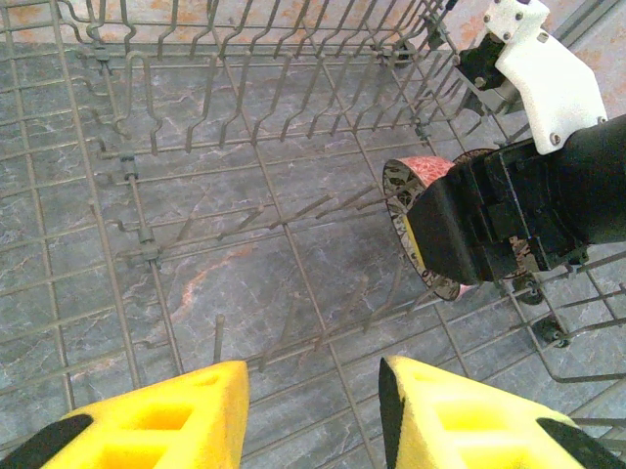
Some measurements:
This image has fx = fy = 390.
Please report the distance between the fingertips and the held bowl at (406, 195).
26 centimetres
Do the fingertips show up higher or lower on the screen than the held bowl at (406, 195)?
lower
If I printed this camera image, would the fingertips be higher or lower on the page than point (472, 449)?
higher
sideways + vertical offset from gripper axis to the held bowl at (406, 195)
right: 8 centimetres, down: 4 centimetres
